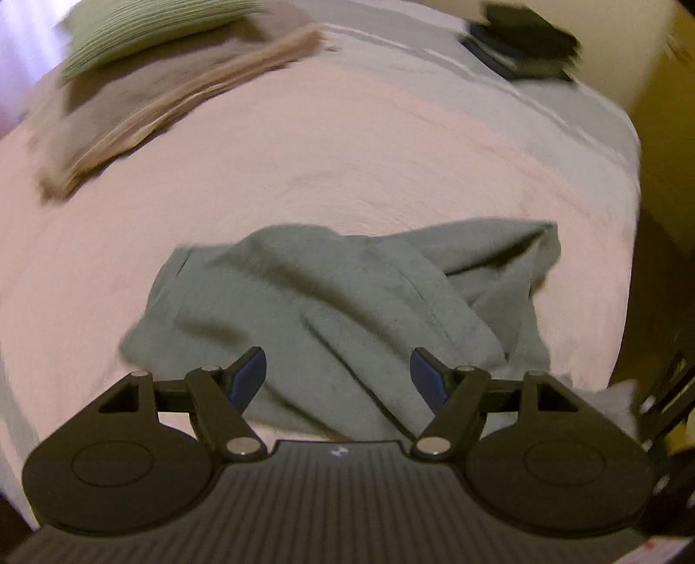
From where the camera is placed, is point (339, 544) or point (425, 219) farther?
point (425, 219)

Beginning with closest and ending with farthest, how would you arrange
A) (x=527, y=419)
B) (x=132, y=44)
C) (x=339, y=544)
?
(x=339, y=544) → (x=527, y=419) → (x=132, y=44)

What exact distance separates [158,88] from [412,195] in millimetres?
491

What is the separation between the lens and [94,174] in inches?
16.55

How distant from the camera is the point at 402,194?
0.44 m

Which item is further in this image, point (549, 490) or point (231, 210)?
point (231, 210)

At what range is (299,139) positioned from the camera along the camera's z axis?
0.49 metres

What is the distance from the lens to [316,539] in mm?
38

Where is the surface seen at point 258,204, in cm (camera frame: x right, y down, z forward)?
(-11.4, -10.4, 42.0)

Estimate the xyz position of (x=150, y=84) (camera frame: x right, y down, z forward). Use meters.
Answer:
(-0.346, -0.355, 0.429)

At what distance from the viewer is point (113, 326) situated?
0.32m

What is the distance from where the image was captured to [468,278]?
1.145 feet

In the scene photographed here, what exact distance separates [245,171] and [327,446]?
17.89 inches

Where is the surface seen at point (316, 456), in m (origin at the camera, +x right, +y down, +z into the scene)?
(-0.005, 0.036, 0.059)

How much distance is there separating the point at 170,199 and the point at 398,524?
483 millimetres

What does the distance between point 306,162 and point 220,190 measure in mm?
133

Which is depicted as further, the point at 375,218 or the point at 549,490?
the point at 375,218

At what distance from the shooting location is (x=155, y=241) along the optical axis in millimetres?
384

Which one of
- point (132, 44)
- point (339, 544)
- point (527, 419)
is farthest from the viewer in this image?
point (132, 44)

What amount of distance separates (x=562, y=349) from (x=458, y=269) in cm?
16.8

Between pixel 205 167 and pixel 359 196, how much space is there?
243 mm

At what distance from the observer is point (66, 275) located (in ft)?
1.15

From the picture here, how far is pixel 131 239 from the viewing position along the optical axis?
0.38 metres
